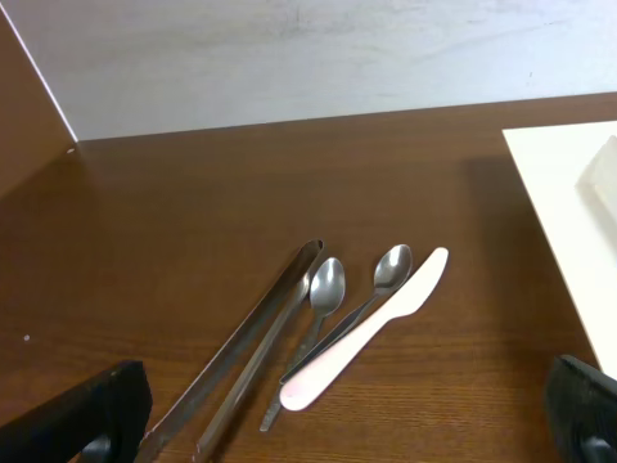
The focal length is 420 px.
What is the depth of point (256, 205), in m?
0.443
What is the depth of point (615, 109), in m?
0.498
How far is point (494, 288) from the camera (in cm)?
30.6
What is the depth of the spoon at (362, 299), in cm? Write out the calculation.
Physical size ≈ 13.5 cm
Edge pixels: (280, 382), (410, 252)
Size in the image = √((410 − 280)² + (382 − 252)²) = 184 px
Distance from the camera = focal length × physical size / size in the image = 420 × 13.5 / 184 = 30.8 cm
